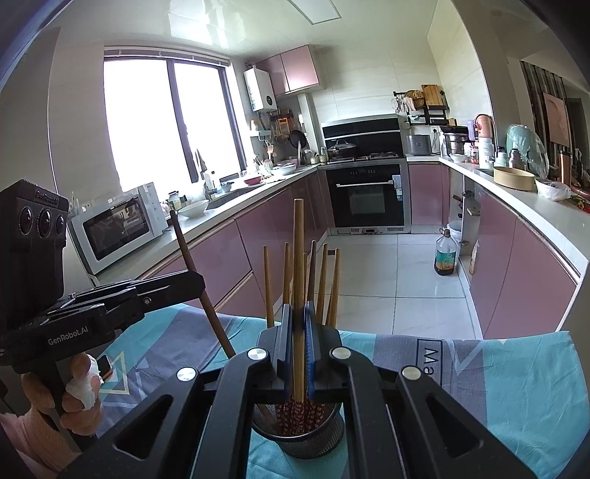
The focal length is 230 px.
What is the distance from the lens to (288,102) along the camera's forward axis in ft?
7.845

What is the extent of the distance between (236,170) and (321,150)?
105.3 centimetres

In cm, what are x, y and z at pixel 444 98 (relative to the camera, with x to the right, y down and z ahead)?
(165.8, -176.0, 166.4)

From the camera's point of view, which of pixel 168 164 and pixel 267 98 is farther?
pixel 267 98

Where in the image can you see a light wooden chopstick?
(297, 240)

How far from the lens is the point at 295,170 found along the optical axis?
2153 millimetres

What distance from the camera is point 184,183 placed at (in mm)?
1577

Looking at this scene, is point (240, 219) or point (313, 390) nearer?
point (313, 390)

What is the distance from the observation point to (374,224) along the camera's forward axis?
7.523ft

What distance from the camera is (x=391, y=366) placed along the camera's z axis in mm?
259

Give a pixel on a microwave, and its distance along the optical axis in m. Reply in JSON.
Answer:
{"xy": [118, 225], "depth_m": 0.703}

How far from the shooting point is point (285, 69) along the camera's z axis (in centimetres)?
200.4

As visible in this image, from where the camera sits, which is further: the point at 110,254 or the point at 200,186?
the point at 200,186

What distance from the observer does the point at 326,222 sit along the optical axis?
248.2cm

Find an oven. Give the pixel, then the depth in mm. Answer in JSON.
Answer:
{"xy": [366, 195], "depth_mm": 2166}

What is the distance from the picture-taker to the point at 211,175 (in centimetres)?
156.1

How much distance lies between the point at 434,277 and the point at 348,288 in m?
0.686

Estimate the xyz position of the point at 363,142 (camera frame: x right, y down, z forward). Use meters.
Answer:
(0.748, -1.254, 2.212)

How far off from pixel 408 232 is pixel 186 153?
2.236 metres

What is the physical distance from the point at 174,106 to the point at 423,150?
2283mm
